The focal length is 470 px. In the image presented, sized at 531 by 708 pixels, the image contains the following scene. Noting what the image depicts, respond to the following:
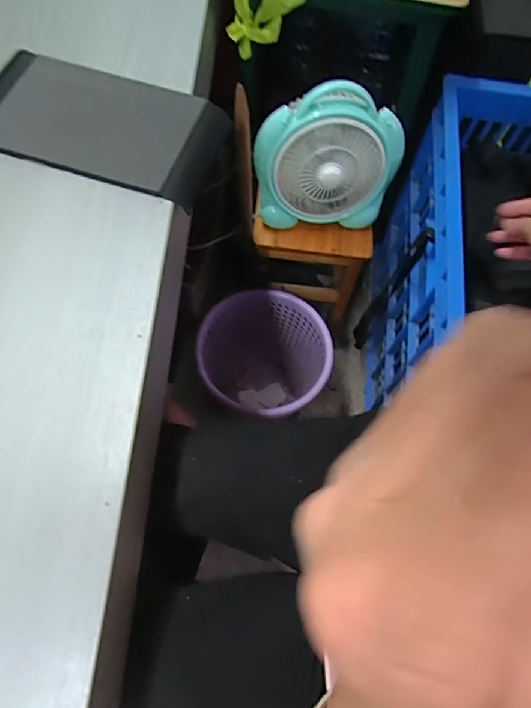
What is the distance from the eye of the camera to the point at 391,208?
115.3 cm

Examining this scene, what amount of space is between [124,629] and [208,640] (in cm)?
8.2

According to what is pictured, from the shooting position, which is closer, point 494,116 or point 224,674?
point 224,674

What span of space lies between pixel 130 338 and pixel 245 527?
0.23 m

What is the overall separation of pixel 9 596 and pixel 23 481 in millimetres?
87

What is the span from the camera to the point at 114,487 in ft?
1.27

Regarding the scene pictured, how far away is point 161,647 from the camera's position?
448 millimetres

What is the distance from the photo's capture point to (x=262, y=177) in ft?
2.61

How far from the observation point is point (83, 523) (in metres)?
0.38

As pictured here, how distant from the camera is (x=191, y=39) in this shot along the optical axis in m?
0.61

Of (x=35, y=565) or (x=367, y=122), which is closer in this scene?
(x=35, y=565)

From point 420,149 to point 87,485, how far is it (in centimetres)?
87.8

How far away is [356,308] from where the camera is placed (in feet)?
4.29

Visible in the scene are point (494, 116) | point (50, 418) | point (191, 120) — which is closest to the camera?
point (50, 418)

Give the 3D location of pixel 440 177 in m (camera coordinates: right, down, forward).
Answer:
(0.298, -0.300, 0.796)

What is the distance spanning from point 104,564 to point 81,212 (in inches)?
13.95

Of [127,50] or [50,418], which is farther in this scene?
[127,50]

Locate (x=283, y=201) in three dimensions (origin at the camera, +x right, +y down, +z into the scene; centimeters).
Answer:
(3.2, -26.7, 82.1)

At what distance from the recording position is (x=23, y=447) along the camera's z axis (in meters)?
0.41

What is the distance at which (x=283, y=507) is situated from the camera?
0.47 metres

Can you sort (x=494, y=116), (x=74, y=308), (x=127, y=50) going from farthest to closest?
(x=494, y=116) > (x=127, y=50) > (x=74, y=308)

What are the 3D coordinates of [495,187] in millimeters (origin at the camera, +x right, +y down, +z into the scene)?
(426, -307, 864)

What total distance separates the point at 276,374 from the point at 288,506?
71.6 centimetres
